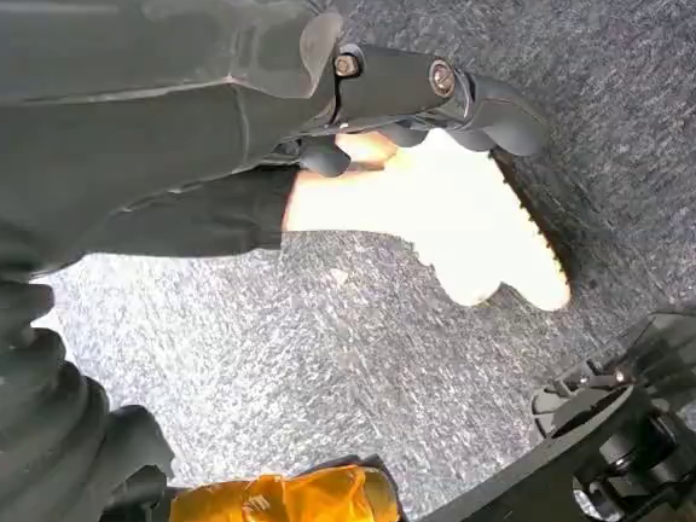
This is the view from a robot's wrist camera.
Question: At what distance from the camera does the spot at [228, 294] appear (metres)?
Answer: It's 1.057 metres away.

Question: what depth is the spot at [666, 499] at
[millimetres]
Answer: The camera is 184 millimetres from the spot at [666, 499].

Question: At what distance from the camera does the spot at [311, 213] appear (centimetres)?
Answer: Estimated at 55.9 centimetres.

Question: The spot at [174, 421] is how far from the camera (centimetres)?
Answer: Looks like 122.2 centimetres.

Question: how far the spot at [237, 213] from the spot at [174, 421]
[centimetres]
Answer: I get 84.0 centimetres.

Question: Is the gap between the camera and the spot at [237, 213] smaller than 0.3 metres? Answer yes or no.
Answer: no

